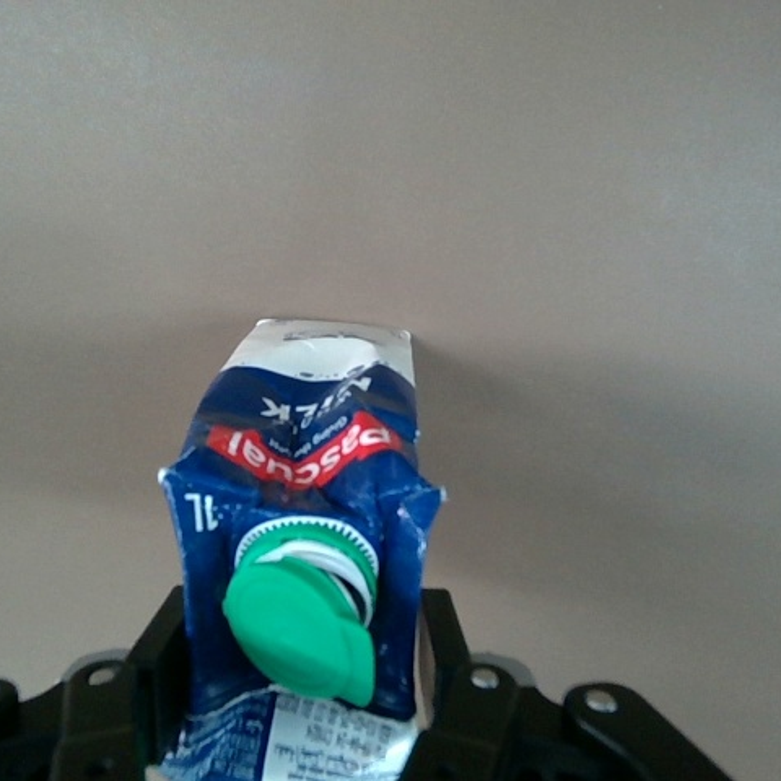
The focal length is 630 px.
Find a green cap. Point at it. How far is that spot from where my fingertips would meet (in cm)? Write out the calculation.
Where the fingertips would meet: pixel (315, 622), depth ≈ 16.4 cm
Green cap: pixel (293, 617), depth ≈ 12.0 cm
Forward = object depth − fingertip depth = 12.0 − 16.4 = -4.4 cm
Right of the fingertips ≈ -0.1 cm
Down from the fingertips ≈ -1.7 cm
Total distance = √(forward² + right² + down²) = √((-4.4)² + (-0.1)² + (-1.7)²) = 4.7 cm
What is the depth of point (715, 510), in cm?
32.6
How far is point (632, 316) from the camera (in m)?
0.300
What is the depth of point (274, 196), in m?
0.290
